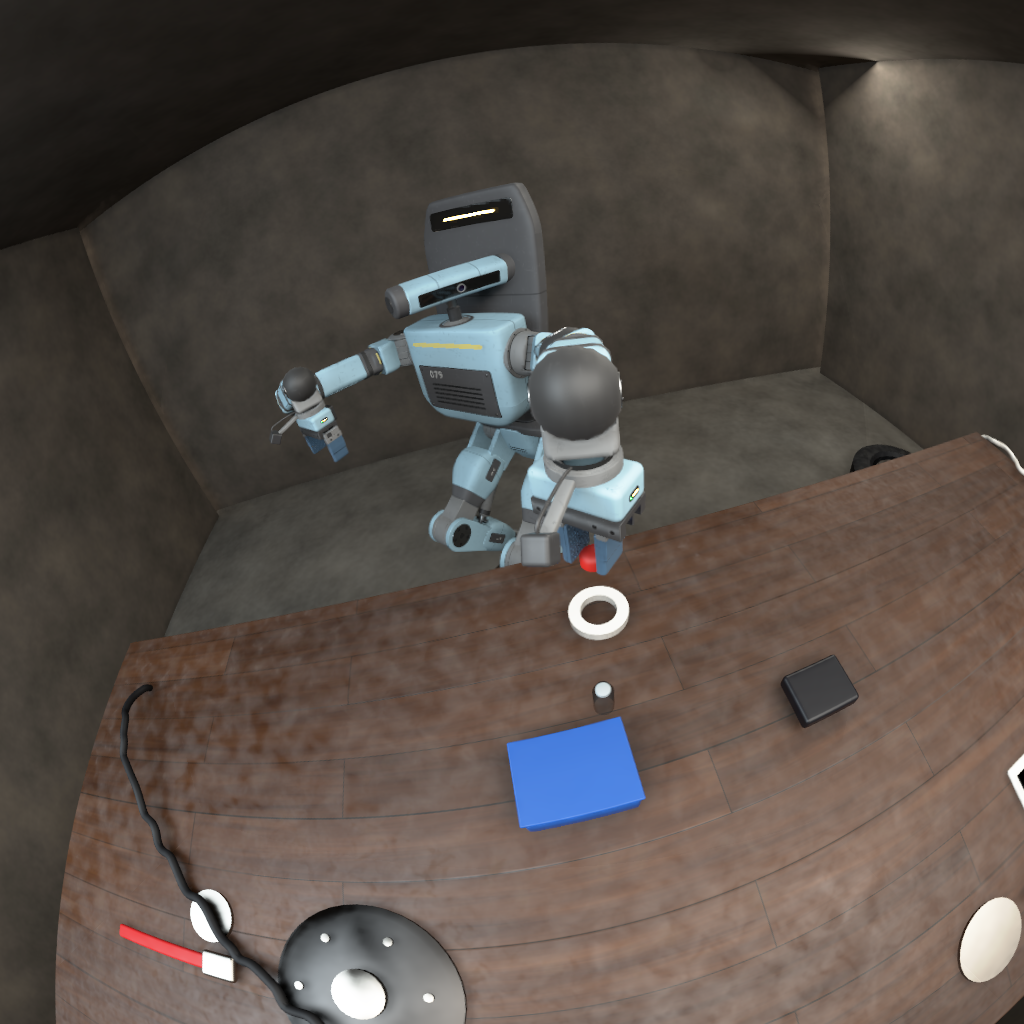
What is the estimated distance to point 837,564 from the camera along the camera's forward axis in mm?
822

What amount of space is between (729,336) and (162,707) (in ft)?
11.972

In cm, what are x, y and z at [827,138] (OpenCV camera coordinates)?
(216.4, -256.2, 181.3)

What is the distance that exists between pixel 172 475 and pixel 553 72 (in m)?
3.516

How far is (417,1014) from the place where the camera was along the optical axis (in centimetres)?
34.6

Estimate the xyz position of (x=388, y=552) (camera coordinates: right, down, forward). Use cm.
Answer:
(-65.7, 21.5, 235.1)

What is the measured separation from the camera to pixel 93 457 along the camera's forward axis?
180.7cm

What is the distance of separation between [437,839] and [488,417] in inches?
41.74

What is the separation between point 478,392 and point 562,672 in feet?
2.581

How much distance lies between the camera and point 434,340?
1.206m

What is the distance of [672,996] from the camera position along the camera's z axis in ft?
1.087

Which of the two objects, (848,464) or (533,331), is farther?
(848,464)

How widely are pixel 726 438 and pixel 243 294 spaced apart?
10.190 feet

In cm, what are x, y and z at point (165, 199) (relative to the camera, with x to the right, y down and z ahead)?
(-209.2, -188.7, 170.7)

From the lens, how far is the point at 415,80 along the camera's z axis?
5.364ft

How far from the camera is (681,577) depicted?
904 mm

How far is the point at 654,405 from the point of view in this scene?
299.6 cm

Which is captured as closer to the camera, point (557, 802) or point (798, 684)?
point (557, 802)

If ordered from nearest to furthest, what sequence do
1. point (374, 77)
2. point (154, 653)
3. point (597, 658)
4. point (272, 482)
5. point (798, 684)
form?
point (798, 684) < point (597, 658) < point (154, 653) < point (374, 77) < point (272, 482)

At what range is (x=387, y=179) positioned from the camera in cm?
199.3

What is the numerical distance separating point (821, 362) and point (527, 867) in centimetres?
387.6

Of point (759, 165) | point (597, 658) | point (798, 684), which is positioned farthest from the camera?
point (759, 165)

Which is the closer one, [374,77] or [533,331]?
[533,331]
